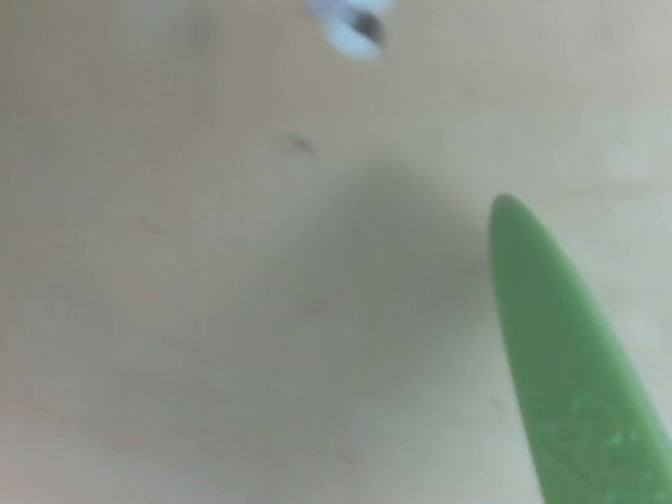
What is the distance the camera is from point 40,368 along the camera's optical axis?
244 millimetres

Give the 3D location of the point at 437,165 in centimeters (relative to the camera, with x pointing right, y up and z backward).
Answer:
(1.7, 1.5, -24.1)

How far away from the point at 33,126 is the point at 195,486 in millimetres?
67

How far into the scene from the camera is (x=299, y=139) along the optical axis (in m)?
0.244

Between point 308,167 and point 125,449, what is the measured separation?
5.7cm

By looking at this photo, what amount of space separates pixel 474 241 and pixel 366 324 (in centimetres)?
2.3

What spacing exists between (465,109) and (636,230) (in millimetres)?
36

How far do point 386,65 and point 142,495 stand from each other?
0.084m

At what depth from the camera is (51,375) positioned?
0.244 metres

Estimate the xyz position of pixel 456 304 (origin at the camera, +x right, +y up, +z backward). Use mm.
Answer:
(20, -9, -238)

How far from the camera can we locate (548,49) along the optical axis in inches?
9.47

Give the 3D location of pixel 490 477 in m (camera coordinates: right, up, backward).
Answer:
(0.026, -0.038, -0.235)

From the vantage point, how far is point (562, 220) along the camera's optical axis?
238 millimetres

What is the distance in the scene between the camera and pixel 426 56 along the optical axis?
0.796 ft

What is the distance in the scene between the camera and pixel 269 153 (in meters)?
0.244

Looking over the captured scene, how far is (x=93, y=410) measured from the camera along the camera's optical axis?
243 mm

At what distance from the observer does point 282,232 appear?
0.243m
